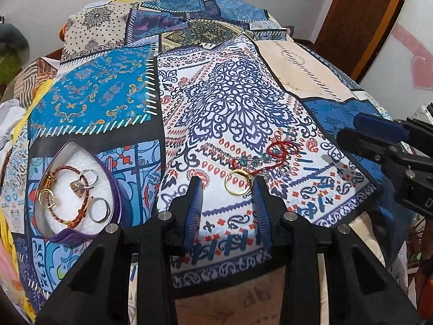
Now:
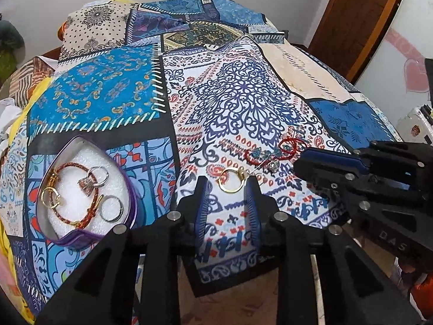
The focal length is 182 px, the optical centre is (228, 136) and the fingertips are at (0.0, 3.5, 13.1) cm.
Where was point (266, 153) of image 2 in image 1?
[251, 158]
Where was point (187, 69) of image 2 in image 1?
[181, 70]
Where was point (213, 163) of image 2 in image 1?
[194, 168]
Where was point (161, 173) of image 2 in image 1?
[149, 176]
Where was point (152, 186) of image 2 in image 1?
[139, 189]
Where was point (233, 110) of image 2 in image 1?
[218, 112]
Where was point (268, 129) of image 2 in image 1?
[255, 133]
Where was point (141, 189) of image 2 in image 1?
[129, 191]
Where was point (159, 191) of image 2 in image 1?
[146, 194]
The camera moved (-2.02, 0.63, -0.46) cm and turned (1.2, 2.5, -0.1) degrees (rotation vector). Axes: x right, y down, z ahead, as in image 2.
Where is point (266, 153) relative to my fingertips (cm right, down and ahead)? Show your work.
Same point in image 1: (251, 158)
Lens distortion: small
Corrected for the turn = (251, 158) rotated by (-1.2, -2.5, 0.1) degrees = (243, 162)
Shift in x = 243 - 266 = -23 px
Pixels from centre = 243 - 228 = 15 px
Depth = (focal length · move right - pixels from centre · move ahead) / shift = (182 · (-2.02) - 15 · (-0.46)) / (-23) = (-367.64 - (-6.9)) / (-23) = -360.74 / (-23) = 15.7 cm
Right of the camera = (x - centre x) · depth / focal length = (266 - 228) · 15.7 / 182 = 3.3 cm
Down from the camera = (y - centre y) · depth / focal length = (153 - 136) · 15.7 / 182 = 1.5 cm
From the fingertips = (right, down, depth) - fingertips = (3.3, 1.5, 15.7) - (0.0, 3.5, 13.1) = (3.3, -2.0, 2.6) cm
Would the fingertips close on that exact spot? no
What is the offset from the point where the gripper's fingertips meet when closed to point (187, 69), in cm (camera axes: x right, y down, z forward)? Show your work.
Same point in image 1: (181, 70)
Lens distortion: too large to triangulate
Depth ≈ 25.9 cm
Right of the camera ≈ -6.3 cm
Down from the camera ≈ -10.2 cm
From the fingertips = (right, down, depth) - fingertips = (-6.3, -10.2, 25.9) - (0.0, 3.5, 13.1) = (-6.3, -13.7, 12.8) cm
Would the fingertips close on that exact spot? no
